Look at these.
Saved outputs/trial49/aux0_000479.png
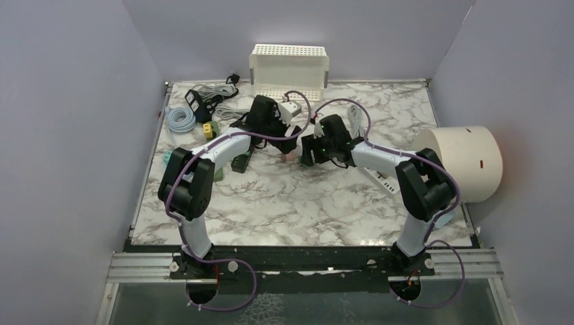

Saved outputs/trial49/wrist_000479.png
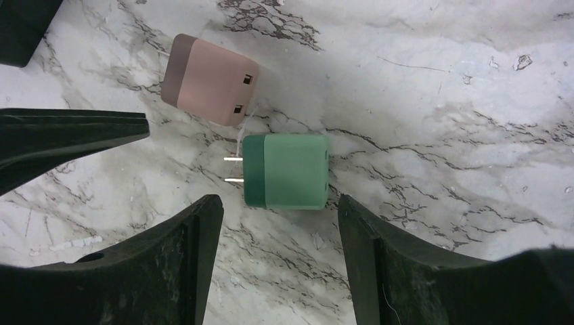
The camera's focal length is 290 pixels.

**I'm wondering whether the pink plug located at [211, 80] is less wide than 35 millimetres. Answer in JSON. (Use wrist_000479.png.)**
{"value": false}

